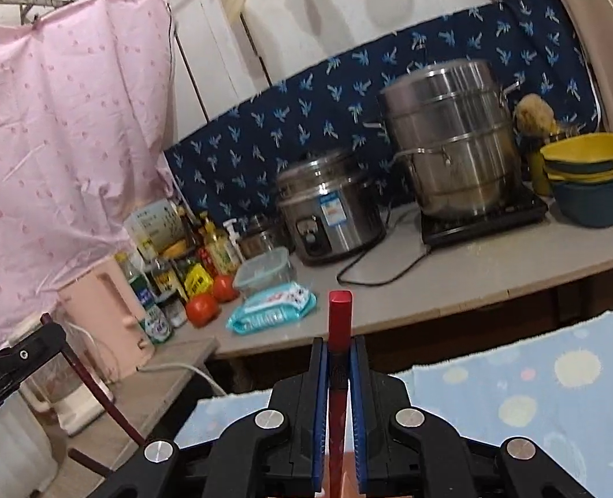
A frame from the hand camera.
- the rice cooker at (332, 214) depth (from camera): 858 mm.
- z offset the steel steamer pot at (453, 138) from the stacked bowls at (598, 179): 179 mm.
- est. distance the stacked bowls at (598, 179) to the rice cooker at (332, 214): 593 mm.
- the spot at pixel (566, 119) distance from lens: 736 mm.
